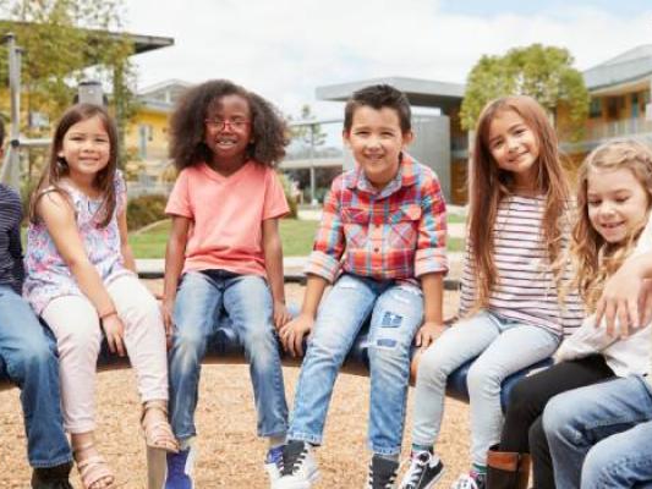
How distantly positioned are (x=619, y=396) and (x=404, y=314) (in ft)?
2.81

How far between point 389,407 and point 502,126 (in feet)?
3.22

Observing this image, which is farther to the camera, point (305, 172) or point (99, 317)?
point (305, 172)

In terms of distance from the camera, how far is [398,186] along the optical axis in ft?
9.96

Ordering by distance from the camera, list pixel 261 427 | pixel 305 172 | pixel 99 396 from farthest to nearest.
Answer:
pixel 305 172
pixel 99 396
pixel 261 427

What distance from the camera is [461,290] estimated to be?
2.90 m

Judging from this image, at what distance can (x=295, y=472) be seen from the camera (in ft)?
8.29

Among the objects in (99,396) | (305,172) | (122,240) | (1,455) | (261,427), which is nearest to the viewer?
(261,427)

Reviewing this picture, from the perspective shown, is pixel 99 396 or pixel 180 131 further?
pixel 99 396

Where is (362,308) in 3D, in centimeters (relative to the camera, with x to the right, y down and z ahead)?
(12, 21, 288)

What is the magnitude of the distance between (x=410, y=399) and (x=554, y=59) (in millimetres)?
28537

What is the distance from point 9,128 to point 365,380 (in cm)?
1269

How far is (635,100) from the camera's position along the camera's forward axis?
1239 inches

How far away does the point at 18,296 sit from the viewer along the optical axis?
9.44 feet

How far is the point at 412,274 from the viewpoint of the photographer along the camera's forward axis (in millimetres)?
3001

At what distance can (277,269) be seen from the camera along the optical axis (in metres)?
3.16

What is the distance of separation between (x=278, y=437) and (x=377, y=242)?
0.76 meters

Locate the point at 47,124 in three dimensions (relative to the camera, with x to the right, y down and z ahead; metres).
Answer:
(-5.66, -2.44, 17.42)

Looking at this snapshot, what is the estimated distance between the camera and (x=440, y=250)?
9.70 feet

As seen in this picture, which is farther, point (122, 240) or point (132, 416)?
point (132, 416)

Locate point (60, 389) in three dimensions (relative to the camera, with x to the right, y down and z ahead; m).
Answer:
(-0.82, 0.45, 2.65)

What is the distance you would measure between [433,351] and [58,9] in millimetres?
16492

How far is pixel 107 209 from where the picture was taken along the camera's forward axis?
10.1 ft
